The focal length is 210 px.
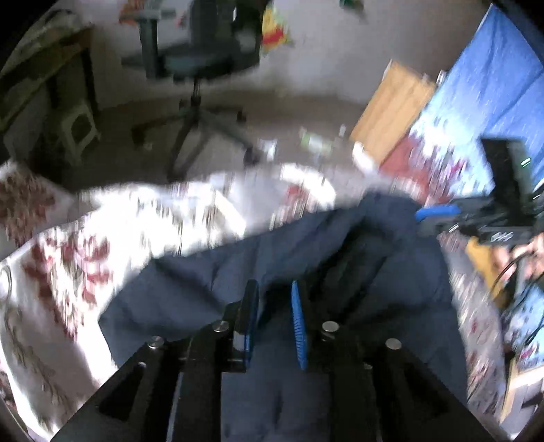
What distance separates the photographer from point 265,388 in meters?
0.13

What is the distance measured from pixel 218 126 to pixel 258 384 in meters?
1.01

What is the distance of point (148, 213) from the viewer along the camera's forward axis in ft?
0.74

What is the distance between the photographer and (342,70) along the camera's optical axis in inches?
62.27

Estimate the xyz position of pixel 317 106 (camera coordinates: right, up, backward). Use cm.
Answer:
(38.4, 98.4, -160.2)

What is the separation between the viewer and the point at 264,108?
136.3 cm

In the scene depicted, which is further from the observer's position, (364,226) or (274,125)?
(274,125)

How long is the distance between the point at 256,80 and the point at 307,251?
1.70m

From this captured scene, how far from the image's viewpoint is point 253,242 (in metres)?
0.21

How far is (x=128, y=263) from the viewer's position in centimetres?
19.3

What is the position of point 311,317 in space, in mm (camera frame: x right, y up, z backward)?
(17, -42, -85)

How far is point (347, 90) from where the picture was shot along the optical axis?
71.93 inches

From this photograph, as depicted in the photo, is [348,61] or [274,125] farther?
[348,61]

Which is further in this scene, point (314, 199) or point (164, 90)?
point (164, 90)

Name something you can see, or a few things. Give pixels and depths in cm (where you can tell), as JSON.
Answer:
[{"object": "large dark navy padded jacket", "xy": [306, 261], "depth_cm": 19.3}, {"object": "blue cloth", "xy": [486, 88]}, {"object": "wooden panel", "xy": [389, 109], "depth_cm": 105.4}, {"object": "desk", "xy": [40, 77]}, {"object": "black office chair", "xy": [199, 60], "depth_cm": 50.1}]

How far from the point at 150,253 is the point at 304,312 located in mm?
192

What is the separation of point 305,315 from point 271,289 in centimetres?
9.4

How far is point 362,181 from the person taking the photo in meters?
0.35
